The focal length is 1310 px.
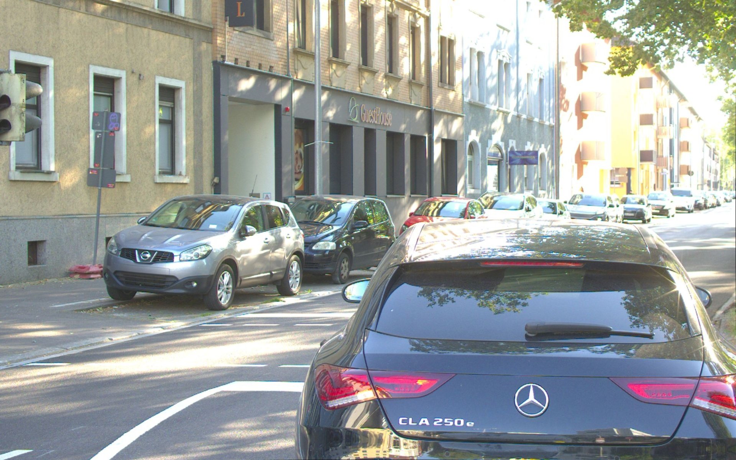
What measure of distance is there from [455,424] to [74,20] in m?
20.1

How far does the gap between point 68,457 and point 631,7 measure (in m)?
40.9

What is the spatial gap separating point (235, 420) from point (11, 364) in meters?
4.87

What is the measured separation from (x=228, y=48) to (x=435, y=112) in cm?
1615

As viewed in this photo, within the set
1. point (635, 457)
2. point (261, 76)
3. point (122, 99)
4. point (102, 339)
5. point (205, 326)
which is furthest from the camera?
point (261, 76)

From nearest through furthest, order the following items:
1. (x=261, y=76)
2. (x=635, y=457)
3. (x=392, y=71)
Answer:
(x=635, y=457), (x=261, y=76), (x=392, y=71)

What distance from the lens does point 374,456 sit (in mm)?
4385

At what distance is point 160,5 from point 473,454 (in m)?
22.8

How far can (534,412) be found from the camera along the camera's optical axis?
14.0 feet

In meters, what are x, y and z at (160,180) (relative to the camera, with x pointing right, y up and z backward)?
(-4.07, 0.89, -26.13)

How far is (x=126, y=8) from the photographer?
2487 centimetres

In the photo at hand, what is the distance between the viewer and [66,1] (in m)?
22.9

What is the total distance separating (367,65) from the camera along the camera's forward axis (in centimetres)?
3783

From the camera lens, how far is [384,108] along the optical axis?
38911 mm

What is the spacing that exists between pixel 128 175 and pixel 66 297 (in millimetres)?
5423

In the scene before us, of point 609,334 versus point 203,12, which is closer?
point 609,334

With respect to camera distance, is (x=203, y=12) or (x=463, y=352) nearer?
(x=463, y=352)

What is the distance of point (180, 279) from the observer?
1820 centimetres

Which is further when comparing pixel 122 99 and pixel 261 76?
pixel 261 76

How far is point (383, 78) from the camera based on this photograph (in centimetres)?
3922

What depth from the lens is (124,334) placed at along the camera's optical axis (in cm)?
1575

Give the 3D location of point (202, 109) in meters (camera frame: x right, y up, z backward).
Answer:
(-3.45, 2.45, -27.87)

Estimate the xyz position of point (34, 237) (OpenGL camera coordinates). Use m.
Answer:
(-5.54, -0.21, -21.99)
